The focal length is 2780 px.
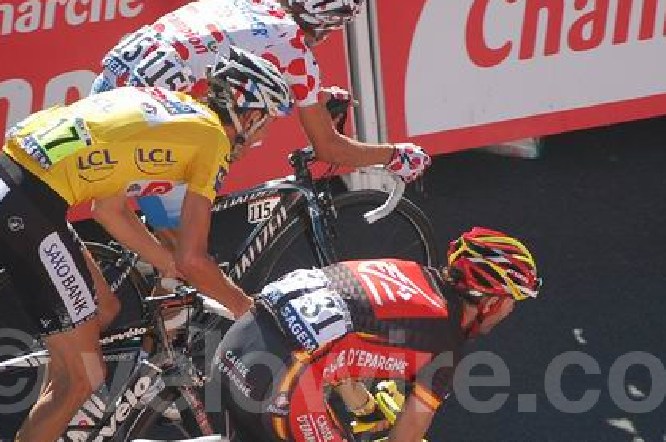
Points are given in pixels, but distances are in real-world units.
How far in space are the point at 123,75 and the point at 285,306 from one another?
2241mm

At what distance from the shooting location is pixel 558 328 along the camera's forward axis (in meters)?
13.2

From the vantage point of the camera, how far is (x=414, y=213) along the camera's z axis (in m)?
12.4

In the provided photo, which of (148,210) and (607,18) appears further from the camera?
(607,18)

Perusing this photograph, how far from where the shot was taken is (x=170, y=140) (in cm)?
919

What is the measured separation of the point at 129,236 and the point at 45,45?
429 centimetres

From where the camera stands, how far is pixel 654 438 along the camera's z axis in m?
11.9

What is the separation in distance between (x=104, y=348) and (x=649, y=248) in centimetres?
545

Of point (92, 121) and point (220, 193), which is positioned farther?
point (220, 193)

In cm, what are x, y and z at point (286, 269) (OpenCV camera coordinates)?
(-20, 21, 1215)

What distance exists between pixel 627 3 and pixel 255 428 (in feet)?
25.2

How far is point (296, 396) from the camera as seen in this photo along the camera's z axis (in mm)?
8551

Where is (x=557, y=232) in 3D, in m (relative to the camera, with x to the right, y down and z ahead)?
(1.19, 0.06, 14.79)

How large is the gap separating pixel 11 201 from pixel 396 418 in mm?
1433

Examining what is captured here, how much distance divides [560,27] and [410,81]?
1043mm

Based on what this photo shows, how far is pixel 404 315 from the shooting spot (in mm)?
8780

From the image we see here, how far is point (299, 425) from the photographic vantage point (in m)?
8.56

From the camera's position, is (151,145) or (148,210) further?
(148,210)

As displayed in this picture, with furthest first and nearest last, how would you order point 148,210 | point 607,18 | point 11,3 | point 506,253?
point 607,18
point 11,3
point 148,210
point 506,253

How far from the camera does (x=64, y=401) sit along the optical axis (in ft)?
30.3

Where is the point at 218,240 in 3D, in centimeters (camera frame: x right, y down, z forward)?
(-59, 10, 1429)

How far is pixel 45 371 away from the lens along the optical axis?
33.6ft

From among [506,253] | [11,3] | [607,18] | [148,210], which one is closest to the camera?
[506,253]
